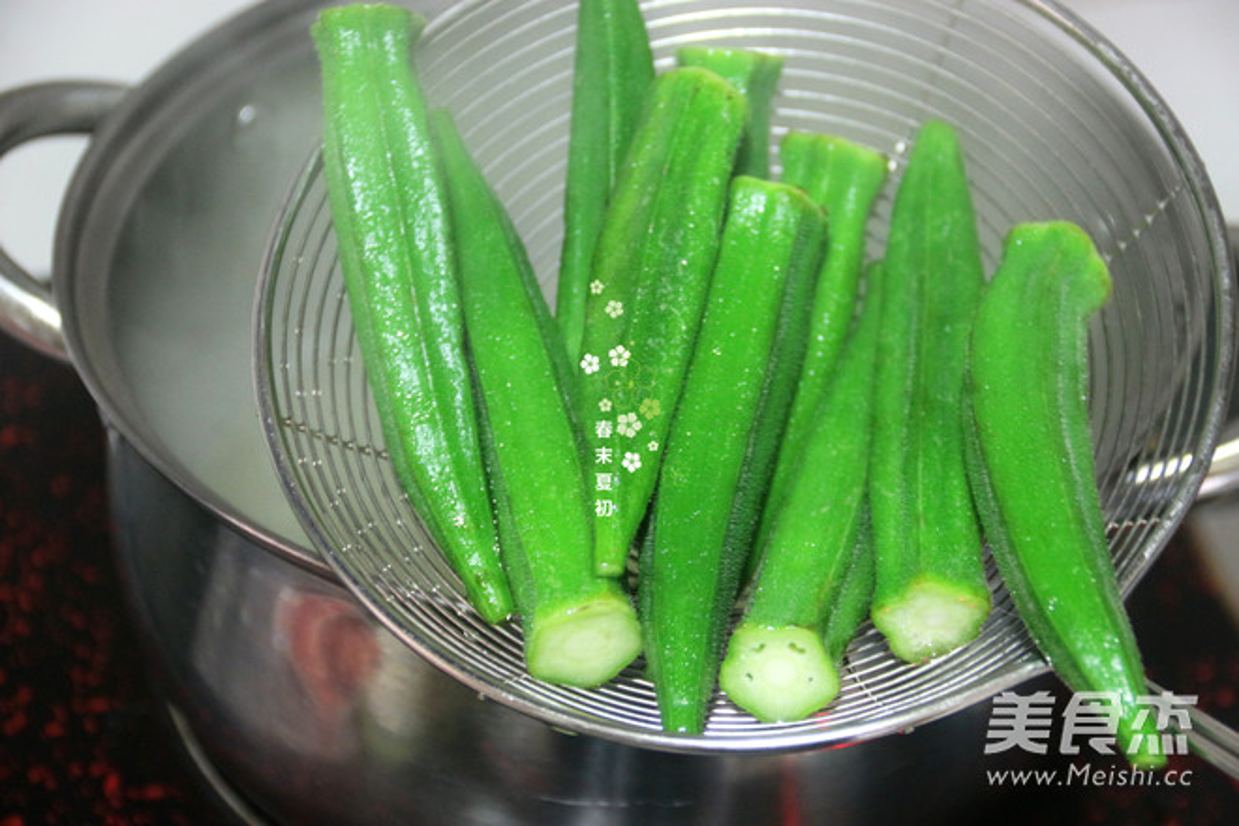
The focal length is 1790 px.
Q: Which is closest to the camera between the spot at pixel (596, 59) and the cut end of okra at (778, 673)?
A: the cut end of okra at (778, 673)
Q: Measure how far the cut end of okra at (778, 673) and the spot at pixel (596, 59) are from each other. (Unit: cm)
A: 13.8 centimeters
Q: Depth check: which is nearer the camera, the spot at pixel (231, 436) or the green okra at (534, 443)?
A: the green okra at (534, 443)
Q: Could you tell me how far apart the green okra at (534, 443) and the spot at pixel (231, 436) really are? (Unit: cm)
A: 10.2 centimeters
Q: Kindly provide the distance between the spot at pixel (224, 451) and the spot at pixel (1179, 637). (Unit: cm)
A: 20.9 centimeters
